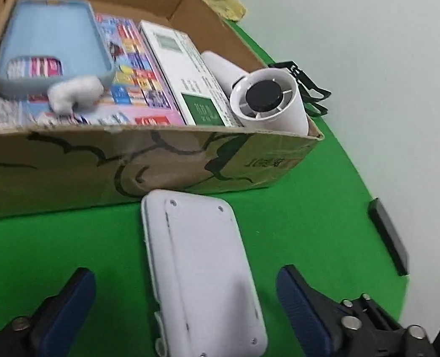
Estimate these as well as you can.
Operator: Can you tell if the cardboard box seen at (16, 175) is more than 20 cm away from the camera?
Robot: nope
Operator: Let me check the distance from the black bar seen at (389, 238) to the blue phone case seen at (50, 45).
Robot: 55.3 cm
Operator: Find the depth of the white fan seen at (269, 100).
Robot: 19.3 cm
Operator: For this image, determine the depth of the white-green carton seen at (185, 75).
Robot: 20.7 cm
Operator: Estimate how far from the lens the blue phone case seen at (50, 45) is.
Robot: 14.0 cm
